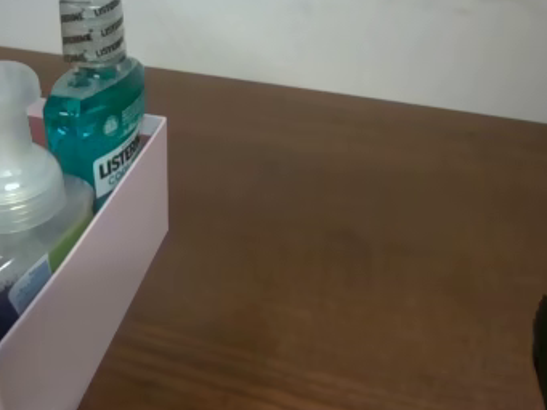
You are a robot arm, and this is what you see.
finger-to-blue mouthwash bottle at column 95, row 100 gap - 0.195 m
